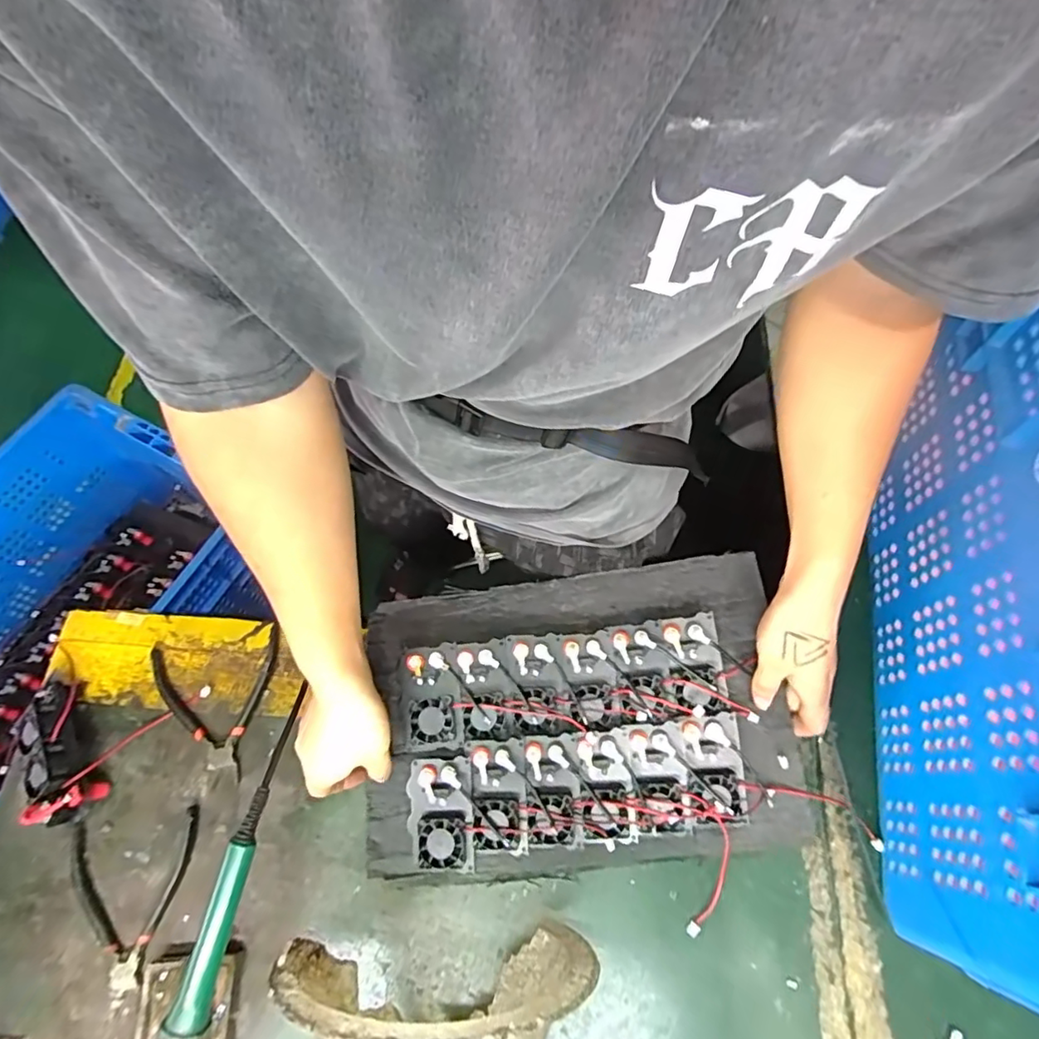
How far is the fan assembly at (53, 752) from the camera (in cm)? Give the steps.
Edge pixels: (55, 678), (55, 826)
Physical size parallel to the image plane: about 13.8 cm
Size in the image = 826 - 678 = 148 px
Focal length: about 570 px
Distance from the camera = focal length * physical size / size in the image = 570 * 13.8 / 148 = 53.1 cm
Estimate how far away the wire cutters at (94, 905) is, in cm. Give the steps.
Edge pixels: (197, 801), (114, 998)
Physical size parallel to the image plane: about 18.4 cm
Size in the image = sqrt((197 - 114)^2 + (998 - 801)^2) = 214 px
Distance from the camera = focal length * physical size / size in the image = 570 * 18.4 / 214 = 49.0 cm
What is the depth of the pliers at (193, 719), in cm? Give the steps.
Edge pixels: (274, 623), (237, 783)
Physical size parallel to the image plane: about 15.9 cm
Size in the image = sqrt((274 - 237)^2 + (783 - 623)^2) = 164 px
Distance from the camera = focal length * physical size / size in the image = 570 * 15.9 / 164 = 55.3 cm
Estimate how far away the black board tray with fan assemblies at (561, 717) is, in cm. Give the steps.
Edge pixels: (366, 801), (797, 740)
Physical size parallel to the image plane: about 39.7 cm
Size in the image = sqrt((797 - 366)^2 + (801 - 740)^2) = 435 px
Distance from the camera = focal length * physical size / size in the image = 570 * 39.7 / 435 = 52.0 cm
